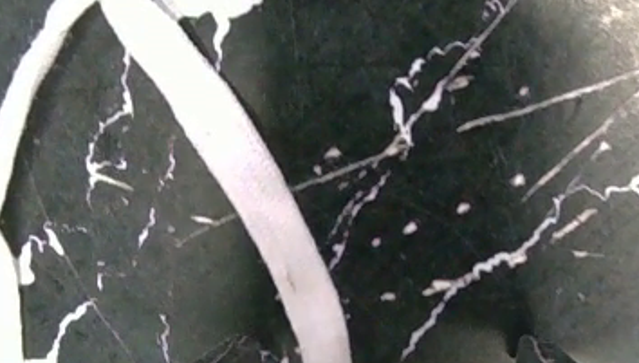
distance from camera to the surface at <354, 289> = 15.1cm.
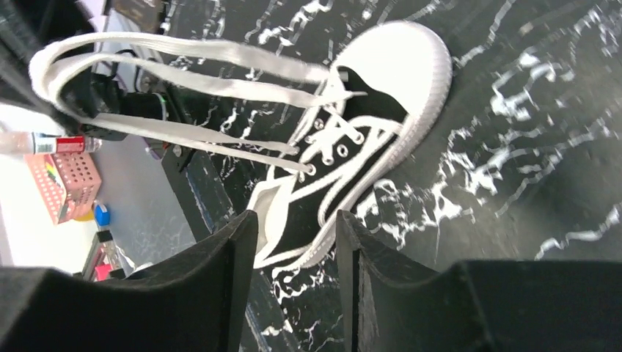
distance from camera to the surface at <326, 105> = 25.2cm.
